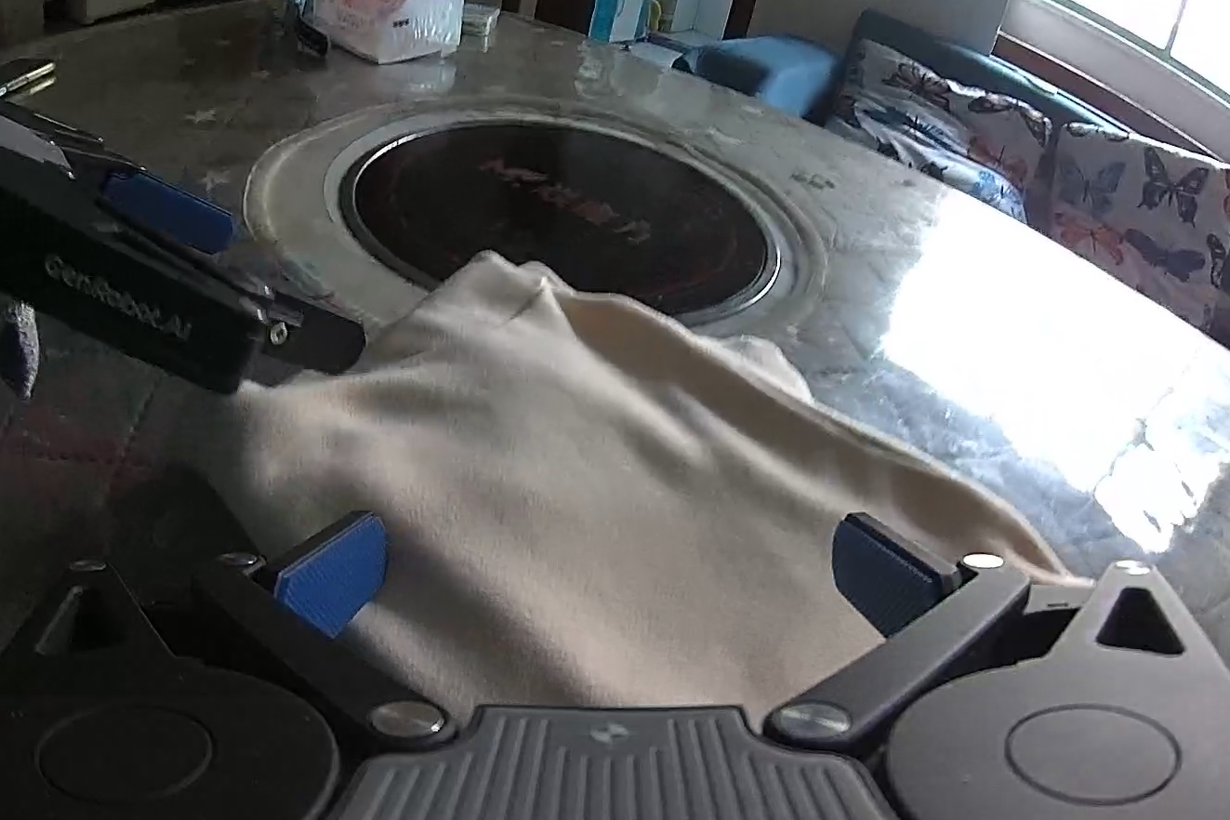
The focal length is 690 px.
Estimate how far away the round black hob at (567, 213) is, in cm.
37.9
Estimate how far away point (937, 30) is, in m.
1.77
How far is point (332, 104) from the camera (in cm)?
41.6
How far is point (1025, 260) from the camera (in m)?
0.46
